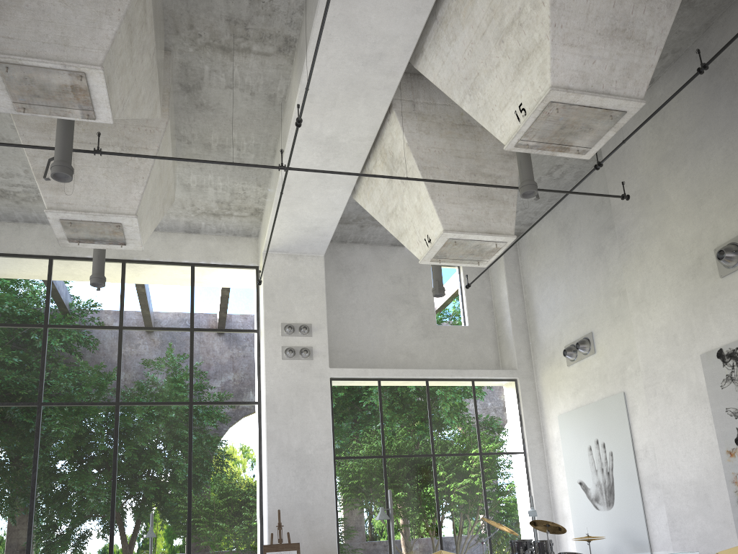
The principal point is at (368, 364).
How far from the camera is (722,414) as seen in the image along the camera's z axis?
9.15 m

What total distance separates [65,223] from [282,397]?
6.03 metres

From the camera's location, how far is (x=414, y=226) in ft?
33.7

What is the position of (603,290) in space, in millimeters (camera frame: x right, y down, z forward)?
(4684, -1492, 12640)

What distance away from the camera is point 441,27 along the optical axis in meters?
8.18

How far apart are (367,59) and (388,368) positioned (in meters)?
7.72

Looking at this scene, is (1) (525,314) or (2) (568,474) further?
(1) (525,314)

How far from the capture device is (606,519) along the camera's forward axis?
1242cm

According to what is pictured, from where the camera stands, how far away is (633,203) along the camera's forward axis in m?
11.1

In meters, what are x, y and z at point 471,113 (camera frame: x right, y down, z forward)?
(1.32, -3.23, 8.14)

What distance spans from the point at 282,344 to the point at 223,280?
17452 millimetres

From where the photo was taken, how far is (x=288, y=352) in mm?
13622

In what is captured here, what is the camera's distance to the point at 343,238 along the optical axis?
1548 cm

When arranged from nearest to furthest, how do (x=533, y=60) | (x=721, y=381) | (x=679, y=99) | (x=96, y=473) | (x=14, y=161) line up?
(x=533, y=60) < (x=721, y=381) < (x=679, y=99) < (x=14, y=161) < (x=96, y=473)

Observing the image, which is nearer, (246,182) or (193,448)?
(246,182)

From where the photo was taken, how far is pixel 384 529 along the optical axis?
195 ft

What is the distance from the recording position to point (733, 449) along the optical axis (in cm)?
896

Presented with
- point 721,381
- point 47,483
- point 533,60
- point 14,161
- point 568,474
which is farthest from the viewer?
point 47,483

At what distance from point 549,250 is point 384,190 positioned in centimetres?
537

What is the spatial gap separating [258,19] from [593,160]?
24.0 feet

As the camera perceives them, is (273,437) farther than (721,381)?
Yes

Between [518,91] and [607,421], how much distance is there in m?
7.33

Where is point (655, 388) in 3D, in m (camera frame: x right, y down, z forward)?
(4.76, 0.39, 10.53)
